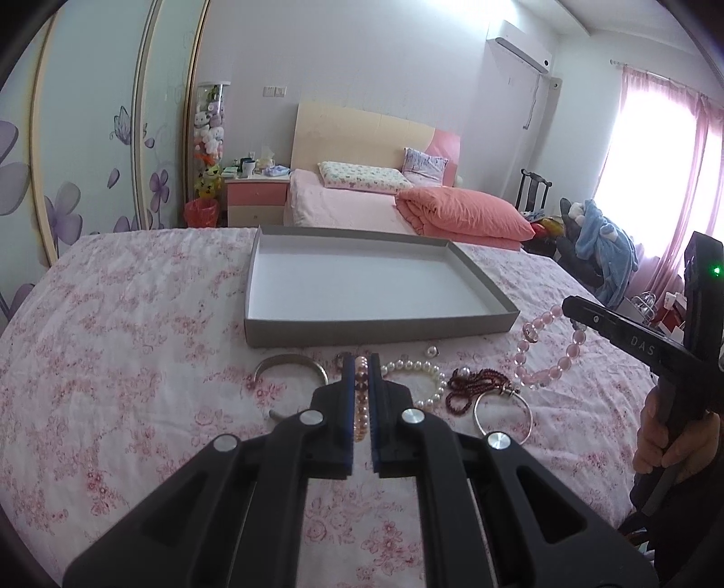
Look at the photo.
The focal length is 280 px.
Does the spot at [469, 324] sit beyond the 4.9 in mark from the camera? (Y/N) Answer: Y
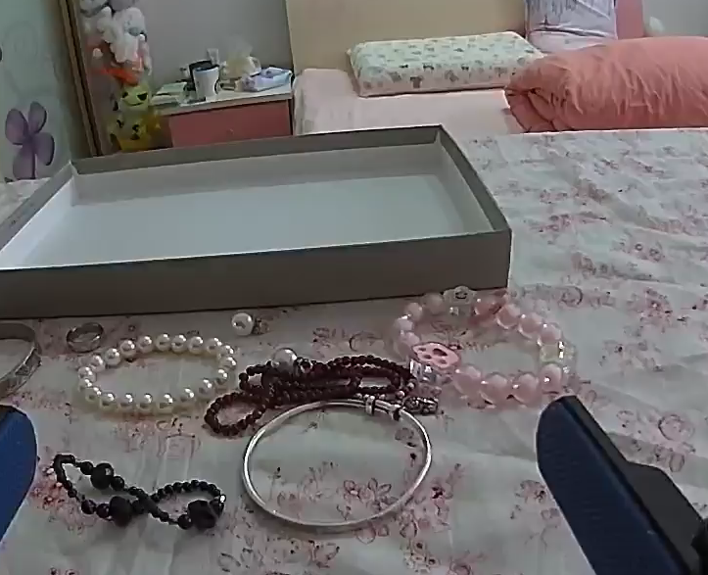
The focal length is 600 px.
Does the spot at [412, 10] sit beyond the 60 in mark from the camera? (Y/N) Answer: Y
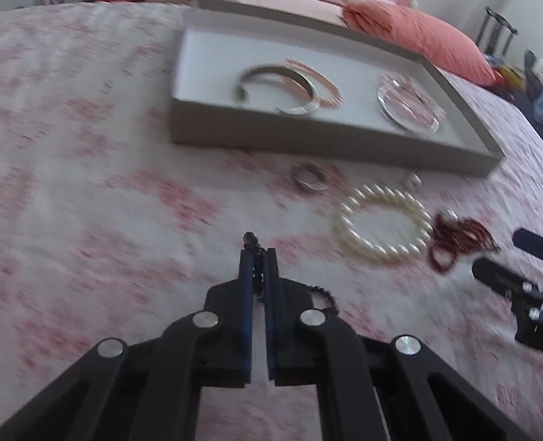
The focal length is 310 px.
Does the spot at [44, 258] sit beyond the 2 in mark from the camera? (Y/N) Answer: Y
